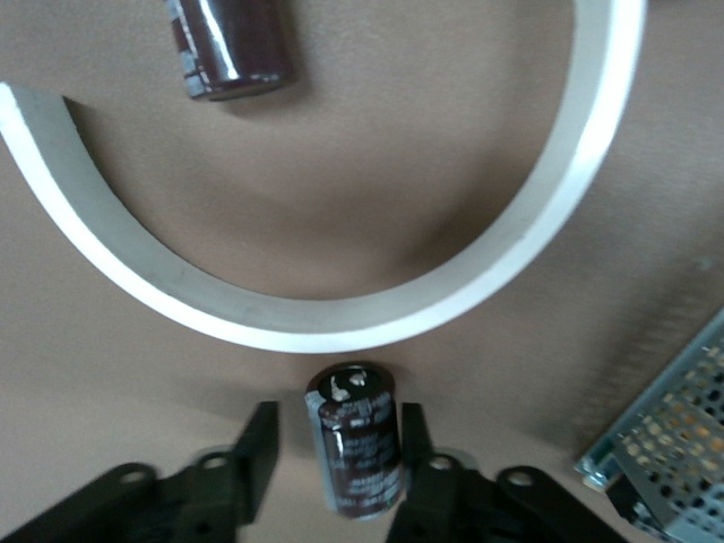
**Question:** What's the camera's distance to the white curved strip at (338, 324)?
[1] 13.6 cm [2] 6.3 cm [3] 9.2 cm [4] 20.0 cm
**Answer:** [1]

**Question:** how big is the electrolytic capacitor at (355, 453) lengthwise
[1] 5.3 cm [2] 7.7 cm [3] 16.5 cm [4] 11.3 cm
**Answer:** [1]

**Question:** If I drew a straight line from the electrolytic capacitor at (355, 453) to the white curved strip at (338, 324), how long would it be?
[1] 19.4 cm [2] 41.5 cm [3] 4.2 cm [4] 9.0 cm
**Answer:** [3]

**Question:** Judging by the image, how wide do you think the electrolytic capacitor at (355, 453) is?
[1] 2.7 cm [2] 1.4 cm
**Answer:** [1]

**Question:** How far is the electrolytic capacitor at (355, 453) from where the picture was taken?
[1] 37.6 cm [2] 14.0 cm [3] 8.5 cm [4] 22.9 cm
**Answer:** [2]

